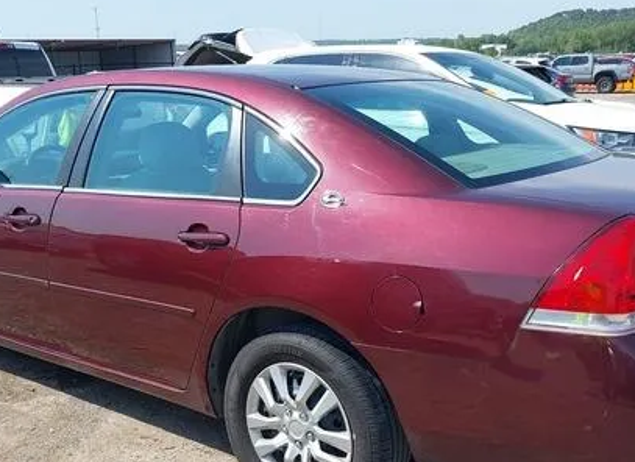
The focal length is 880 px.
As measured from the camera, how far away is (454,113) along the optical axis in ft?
11.9

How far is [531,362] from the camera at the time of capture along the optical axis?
2.57 metres

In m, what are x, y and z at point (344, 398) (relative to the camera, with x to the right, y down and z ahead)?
(0.09, 0.56, 2.92)

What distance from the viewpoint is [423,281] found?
2.70m

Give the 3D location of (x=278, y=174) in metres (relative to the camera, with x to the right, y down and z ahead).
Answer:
(-0.14, -0.20, 3.14)

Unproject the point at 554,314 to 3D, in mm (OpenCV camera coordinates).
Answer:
(678, 239, 2532)

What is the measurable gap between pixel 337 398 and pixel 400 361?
305 mm

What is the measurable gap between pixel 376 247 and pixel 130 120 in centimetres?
146

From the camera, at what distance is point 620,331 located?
2.48 metres

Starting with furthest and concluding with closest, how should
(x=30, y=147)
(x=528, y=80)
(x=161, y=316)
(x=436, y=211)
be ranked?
(x=528, y=80)
(x=30, y=147)
(x=161, y=316)
(x=436, y=211)

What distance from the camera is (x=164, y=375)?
3506 mm

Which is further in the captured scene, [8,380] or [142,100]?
[8,380]

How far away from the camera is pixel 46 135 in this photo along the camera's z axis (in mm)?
4074

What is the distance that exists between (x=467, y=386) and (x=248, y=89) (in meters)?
1.41

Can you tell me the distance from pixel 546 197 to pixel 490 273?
344 mm

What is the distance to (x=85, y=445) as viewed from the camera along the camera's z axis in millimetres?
3805

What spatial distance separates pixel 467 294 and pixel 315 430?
790mm

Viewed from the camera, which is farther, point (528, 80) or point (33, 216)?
point (528, 80)

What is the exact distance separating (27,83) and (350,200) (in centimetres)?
837

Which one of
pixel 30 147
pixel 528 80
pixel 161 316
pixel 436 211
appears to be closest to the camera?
pixel 436 211

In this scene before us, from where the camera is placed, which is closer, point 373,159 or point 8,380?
point 373,159

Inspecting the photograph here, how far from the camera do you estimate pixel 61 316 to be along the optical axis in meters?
3.83

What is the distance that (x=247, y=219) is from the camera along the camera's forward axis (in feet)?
10.3
